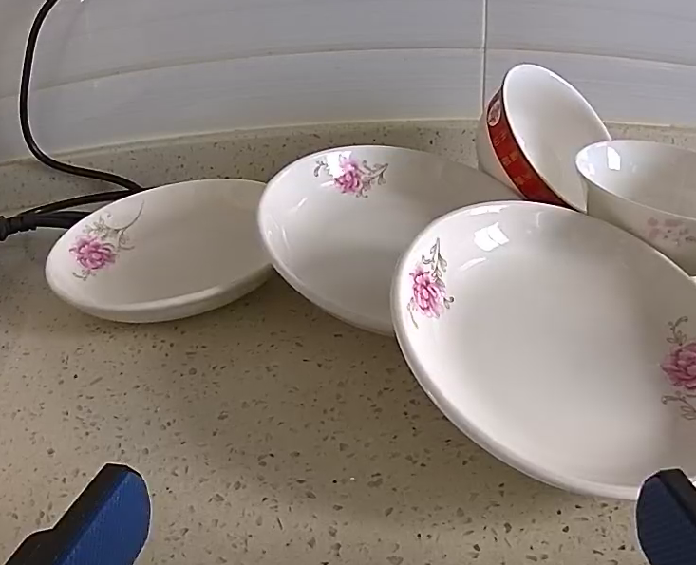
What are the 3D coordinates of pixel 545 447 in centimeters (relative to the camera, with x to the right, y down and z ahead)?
(6.4, 5.4, 17.8)

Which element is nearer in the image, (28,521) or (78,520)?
(78,520)

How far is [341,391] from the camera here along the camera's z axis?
22.6 centimetres

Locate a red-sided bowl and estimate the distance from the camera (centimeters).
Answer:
(531, 129), 30.8 centimeters

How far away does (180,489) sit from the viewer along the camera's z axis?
186mm

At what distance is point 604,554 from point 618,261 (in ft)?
0.46

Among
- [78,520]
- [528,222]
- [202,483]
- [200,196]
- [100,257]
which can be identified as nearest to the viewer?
[78,520]

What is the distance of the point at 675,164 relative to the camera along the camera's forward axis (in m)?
0.29

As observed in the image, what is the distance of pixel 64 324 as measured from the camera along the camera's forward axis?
0.925 ft

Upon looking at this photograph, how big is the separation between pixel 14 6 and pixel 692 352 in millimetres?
495

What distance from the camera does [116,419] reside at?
0.716 ft

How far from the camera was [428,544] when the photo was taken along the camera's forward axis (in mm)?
161

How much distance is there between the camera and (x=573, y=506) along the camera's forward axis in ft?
0.55

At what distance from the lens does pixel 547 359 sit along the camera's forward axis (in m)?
0.21

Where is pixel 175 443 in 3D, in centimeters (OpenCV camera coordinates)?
(-6.5, 5.9, 20.6)

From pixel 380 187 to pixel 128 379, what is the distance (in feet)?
0.56

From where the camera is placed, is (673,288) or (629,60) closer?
(673,288)

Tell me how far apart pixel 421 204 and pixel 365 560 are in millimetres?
215
